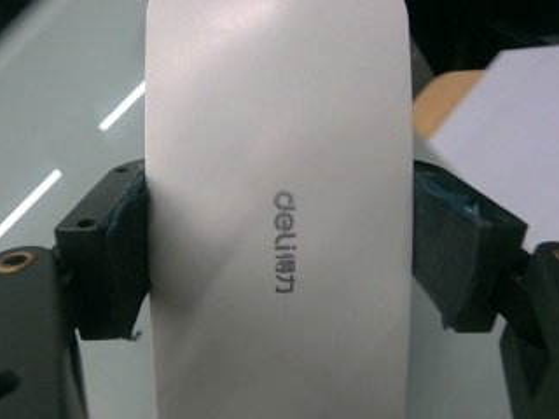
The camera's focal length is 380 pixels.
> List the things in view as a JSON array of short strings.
["white object with rounded corners and printed text", "two dark gripper fingers", "glossy pale surface", "white sheet", "tan-orange rounded item"]
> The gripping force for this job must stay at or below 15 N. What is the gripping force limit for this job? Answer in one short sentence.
The gripping force limit is 15 N.
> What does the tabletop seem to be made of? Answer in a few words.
A smooth, glossy material, possibly glass
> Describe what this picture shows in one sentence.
Two dark gripper fingers hold a white, rounded-corner object marked "deli 得力" above a pale, glossy surface.
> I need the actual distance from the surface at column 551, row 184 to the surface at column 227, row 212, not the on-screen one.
30.0 centimetres
